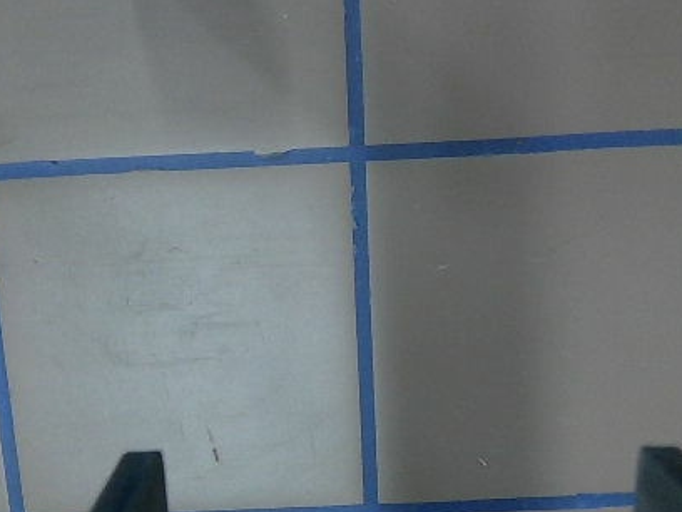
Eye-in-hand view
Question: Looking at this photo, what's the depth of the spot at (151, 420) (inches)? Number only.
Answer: 20.1

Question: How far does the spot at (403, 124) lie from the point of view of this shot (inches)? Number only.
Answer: 18.9

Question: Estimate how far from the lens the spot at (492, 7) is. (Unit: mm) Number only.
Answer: 468

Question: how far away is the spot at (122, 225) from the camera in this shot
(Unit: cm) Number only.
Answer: 49.2

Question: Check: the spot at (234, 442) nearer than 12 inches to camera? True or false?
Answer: false

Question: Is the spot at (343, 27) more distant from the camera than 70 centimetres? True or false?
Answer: false

